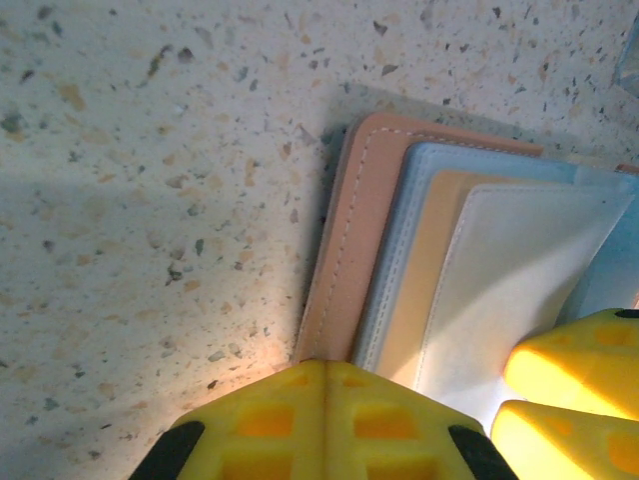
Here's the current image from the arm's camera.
distance from camera to point (210, 369) in mm? Digits only.
Answer:
81
need distance point (491, 391) to the card holder seen at (344, 240)
[mm] Digits only.
Answer:
90
From this vantage point, how far off is the tan-orange strip seen at (429, 270) in mm? Digits only.
Answer:
94
the depth at the card holder seen at (344, 240) in mm? Digits only.
Answer:
81
Under 58mm from the camera, point (491, 391)?
Answer:
No.
If you measured straight from point (229, 340) to the tan-orange strip seen at (429, 270) with a ruler, what would you get in mm? Digits only.
Answer:
49
